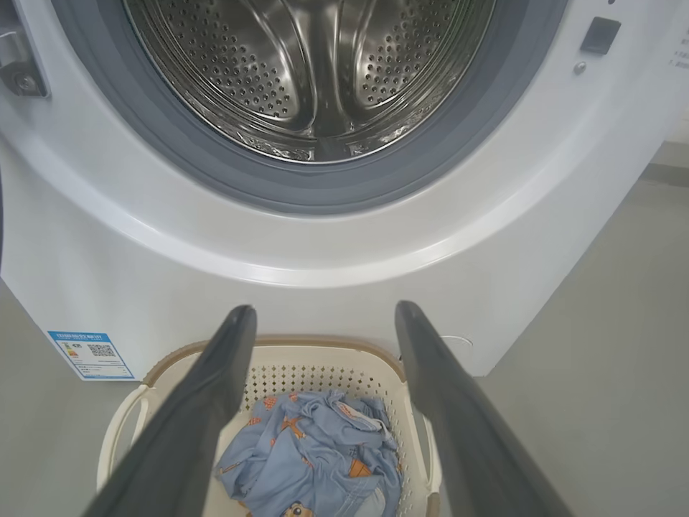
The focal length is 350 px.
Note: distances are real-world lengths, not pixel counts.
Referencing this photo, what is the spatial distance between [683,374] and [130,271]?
33.11 inches

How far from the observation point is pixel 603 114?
26.9 centimetres

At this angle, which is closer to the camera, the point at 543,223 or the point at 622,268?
the point at 543,223

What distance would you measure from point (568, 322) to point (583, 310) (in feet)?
0.186

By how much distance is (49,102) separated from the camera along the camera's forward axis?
0.741ft

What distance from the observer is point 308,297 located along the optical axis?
36.9 centimetres

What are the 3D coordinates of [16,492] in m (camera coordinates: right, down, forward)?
(-0.354, 0.253, 0.359)

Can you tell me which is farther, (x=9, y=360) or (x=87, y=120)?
(x=9, y=360)

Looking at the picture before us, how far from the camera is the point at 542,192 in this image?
0.308 m

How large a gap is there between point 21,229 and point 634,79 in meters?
0.481

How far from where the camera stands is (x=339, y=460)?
1.140 feet

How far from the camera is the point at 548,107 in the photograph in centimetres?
27.0

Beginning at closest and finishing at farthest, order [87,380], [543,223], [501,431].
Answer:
1. [501,431]
2. [543,223]
3. [87,380]

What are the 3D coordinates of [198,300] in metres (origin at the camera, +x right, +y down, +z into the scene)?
(-0.146, 0.043, 0.354)

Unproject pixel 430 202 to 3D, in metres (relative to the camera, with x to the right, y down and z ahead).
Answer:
(0.077, -0.050, 0.322)

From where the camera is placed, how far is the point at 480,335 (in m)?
0.453

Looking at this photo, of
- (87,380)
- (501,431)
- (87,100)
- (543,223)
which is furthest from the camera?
(87,380)

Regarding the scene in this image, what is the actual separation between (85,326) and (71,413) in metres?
0.151

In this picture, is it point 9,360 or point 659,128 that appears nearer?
point 659,128

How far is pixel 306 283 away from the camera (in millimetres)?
359

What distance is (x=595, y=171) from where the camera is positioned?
296mm

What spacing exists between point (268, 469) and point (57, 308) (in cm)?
26.3

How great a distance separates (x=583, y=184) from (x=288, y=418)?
363 millimetres
